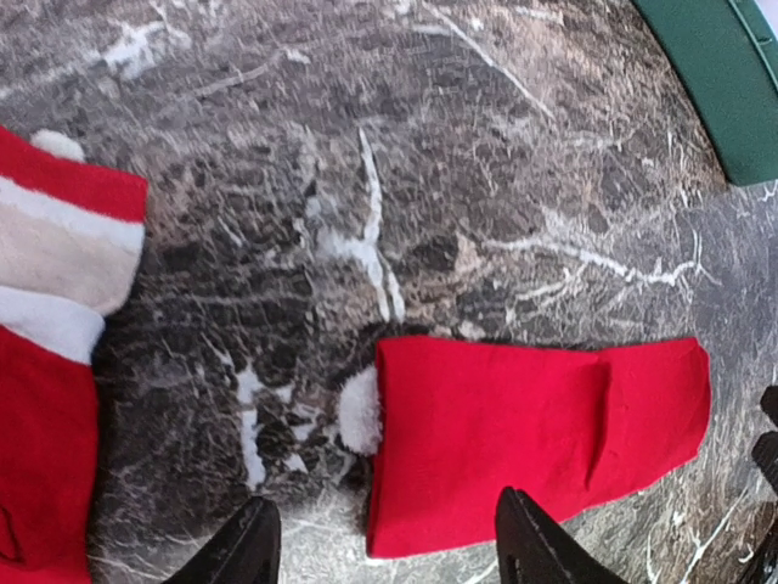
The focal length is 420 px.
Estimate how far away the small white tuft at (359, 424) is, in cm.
14.0
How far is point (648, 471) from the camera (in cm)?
17.9
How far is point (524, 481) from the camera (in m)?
0.145
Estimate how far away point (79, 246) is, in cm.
10.3
